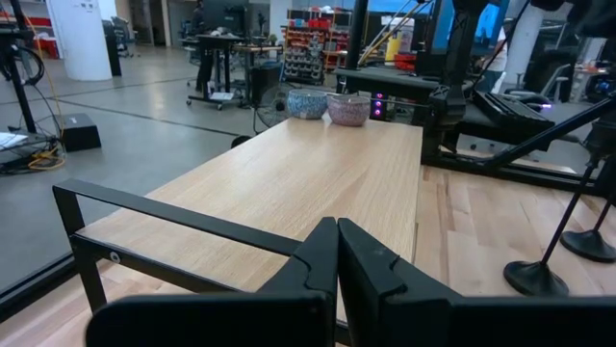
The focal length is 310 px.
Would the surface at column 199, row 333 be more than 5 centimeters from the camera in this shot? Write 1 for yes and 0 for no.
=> 0
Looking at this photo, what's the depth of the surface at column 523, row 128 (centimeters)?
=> 70.5 centimeters
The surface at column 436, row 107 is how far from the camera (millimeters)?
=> 684 millimeters
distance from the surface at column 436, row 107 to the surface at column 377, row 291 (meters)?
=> 0.698 meters
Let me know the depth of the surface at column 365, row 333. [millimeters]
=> 74 millimeters
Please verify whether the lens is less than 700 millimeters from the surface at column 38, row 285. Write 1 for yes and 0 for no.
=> 1
